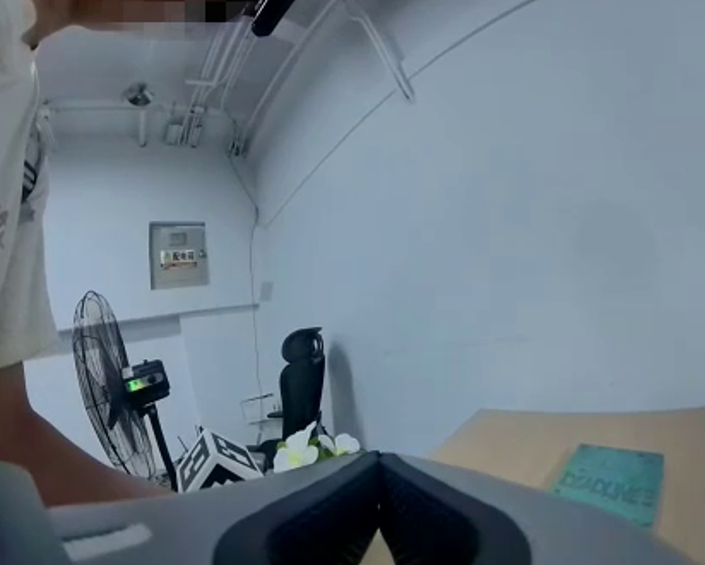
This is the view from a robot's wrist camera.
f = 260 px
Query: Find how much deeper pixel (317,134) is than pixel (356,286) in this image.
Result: About 0.253 meters
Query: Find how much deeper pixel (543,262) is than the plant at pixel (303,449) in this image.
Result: About 0.379 meters
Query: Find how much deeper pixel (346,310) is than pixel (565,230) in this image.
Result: About 0.758 meters
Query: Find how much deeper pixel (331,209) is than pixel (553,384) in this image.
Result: About 0.842 meters
